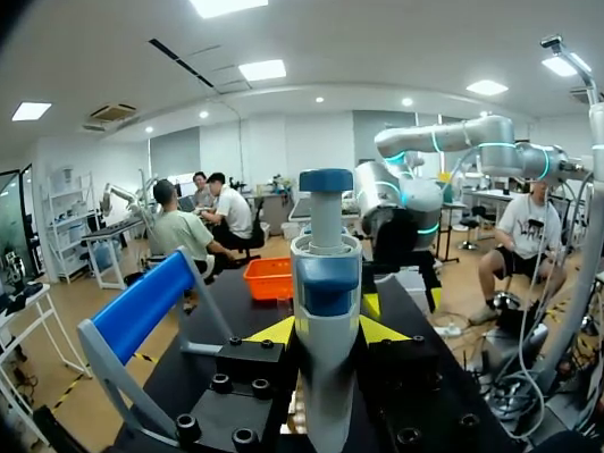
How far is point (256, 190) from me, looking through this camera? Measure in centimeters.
Around 423.2cm
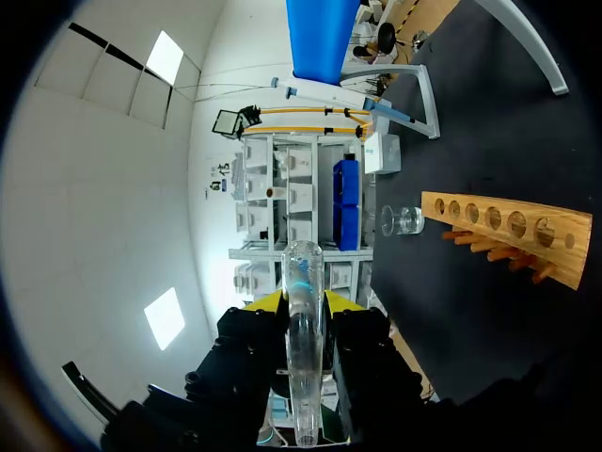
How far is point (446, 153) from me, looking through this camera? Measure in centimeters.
Around 27.3cm
